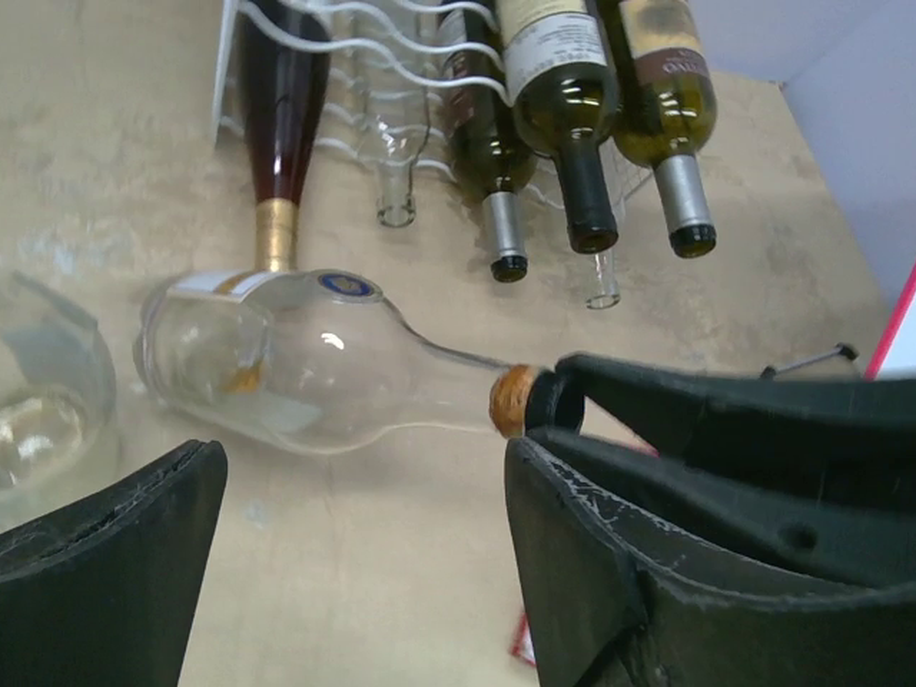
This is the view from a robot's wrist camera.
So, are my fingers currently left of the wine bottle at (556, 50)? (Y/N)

Y

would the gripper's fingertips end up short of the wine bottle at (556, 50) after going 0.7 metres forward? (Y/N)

N

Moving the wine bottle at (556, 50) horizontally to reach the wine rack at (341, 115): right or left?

Left

